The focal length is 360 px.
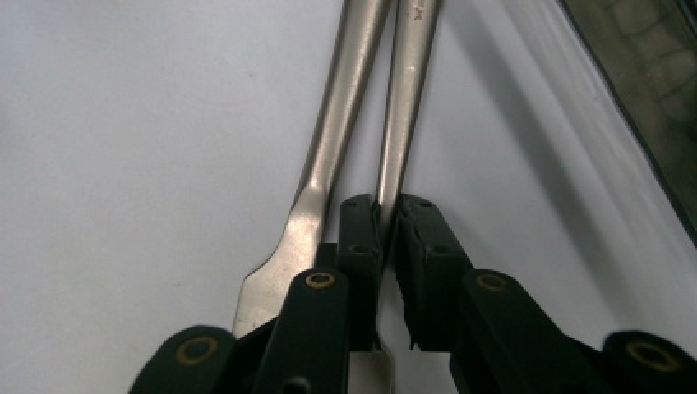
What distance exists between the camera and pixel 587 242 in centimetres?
10.7

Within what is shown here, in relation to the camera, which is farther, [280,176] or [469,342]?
[280,176]

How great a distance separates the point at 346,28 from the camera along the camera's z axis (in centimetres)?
10.4

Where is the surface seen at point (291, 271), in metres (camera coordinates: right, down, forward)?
(-0.014, 0.019, 0.090)

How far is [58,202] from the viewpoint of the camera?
0.362 ft

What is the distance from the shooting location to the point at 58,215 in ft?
0.363

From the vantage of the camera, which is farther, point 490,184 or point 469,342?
point 490,184

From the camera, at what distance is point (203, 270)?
110mm

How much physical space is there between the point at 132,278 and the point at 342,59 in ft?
0.305

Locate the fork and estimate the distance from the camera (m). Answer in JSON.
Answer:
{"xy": [408, 99], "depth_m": 0.104}

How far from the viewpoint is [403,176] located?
0.105 m

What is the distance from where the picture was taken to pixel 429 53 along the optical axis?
105 mm

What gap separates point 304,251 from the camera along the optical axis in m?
0.089

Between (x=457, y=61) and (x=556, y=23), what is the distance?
31 mm

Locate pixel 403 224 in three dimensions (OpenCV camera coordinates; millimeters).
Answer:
(13, 6, 84)

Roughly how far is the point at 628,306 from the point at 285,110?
120mm

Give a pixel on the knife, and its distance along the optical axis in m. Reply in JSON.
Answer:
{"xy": [346, 105], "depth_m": 0.104}

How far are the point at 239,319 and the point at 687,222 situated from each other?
0.132m
